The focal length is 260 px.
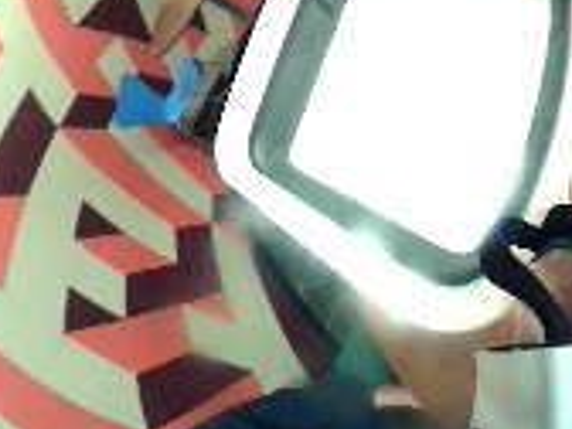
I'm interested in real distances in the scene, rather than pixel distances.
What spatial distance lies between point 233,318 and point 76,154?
4.860 feet

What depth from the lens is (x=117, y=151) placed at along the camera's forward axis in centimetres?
175.6

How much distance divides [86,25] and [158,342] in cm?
226.6

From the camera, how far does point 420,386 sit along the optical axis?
25.7cm

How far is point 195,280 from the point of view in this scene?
1.53 meters

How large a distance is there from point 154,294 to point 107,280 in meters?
0.26

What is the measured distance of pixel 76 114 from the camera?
1606 millimetres

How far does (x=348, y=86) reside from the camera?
28.4cm

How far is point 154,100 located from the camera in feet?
5.23

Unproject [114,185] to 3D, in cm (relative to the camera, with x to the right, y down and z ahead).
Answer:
(-115.4, -16.4, 157.9)

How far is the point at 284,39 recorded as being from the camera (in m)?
0.26

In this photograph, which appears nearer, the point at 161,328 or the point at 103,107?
the point at 161,328

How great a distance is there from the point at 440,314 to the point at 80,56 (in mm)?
2486

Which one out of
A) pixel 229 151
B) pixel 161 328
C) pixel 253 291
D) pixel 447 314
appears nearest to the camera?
pixel 447 314

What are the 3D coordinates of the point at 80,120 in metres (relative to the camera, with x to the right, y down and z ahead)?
(-1.611, -0.669, 1.638)

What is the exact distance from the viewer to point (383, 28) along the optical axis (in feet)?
0.81

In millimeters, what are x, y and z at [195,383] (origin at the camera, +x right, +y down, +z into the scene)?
(-399, 763, 1049)

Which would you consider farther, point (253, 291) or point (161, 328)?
point (253, 291)

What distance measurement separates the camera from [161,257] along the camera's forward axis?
58.84 inches

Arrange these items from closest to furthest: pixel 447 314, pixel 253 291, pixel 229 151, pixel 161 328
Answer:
pixel 447 314
pixel 229 151
pixel 161 328
pixel 253 291

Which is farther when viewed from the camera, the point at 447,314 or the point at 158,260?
the point at 158,260

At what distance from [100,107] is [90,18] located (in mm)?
738

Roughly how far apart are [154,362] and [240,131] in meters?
1.17
